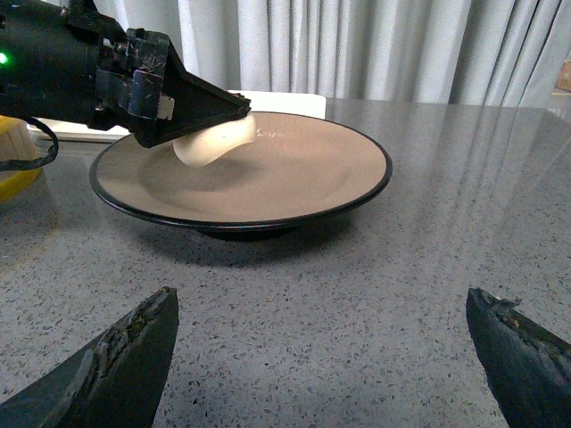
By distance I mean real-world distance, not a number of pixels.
Find the distance between the point at column 37, row 325 and the point at column 31, row 47. Roughly is fine. Say it as you would aloud.
=> one hundred forty millimetres
Find the distance between the point at column 227, row 307 and the point at column 342, row 176. Roughly is fine. Say it as you would aloud.
=> one hundred thirty-six millimetres
Find the distance between the point at column 393, row 56 and the point at column 289, row 236. Roughly is fine. Say it as you would aloud.
=> five hundred fourteen millimetres
